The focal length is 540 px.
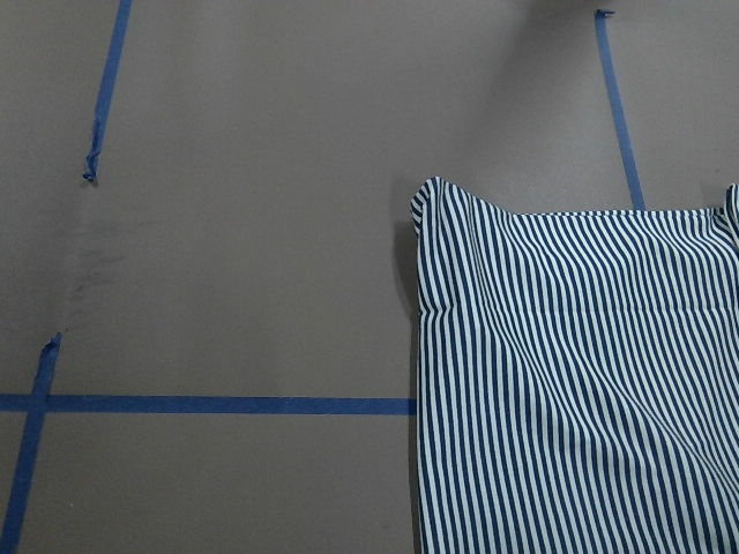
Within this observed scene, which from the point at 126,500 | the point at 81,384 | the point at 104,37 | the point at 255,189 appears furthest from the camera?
the point at 104,37

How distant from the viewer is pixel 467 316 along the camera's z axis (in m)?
0.337

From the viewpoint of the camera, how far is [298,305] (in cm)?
35.0

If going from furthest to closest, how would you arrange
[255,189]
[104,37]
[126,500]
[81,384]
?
[104,37]
[255,189]
[81,384]
[126,500]

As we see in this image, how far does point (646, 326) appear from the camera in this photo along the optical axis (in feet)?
1.195

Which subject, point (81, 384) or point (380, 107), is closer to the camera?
point (81, 384)

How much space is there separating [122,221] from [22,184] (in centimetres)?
7.4

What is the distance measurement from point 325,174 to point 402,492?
219 millimetres

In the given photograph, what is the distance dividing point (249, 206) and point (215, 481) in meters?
0.179

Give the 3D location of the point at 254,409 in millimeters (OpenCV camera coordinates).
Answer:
(-69, 77, 323)

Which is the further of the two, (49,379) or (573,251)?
(573,251)

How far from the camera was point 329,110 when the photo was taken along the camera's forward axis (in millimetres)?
409

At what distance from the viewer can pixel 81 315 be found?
33.3 cm

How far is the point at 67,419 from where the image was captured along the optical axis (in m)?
0.311

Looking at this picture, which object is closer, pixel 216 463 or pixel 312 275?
pixel 216 463

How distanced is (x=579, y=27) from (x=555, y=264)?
0.236m

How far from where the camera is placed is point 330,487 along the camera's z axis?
311mm

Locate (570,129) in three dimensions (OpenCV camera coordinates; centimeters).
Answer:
(15.8, -11.9, 42.3)

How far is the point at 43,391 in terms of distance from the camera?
315 millimetres

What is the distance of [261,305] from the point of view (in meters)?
0.347

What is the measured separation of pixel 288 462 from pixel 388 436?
0.200 ft

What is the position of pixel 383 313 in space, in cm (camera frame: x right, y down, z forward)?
(0.9, 2.2, 35.4)

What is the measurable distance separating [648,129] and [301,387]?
33.9 cm
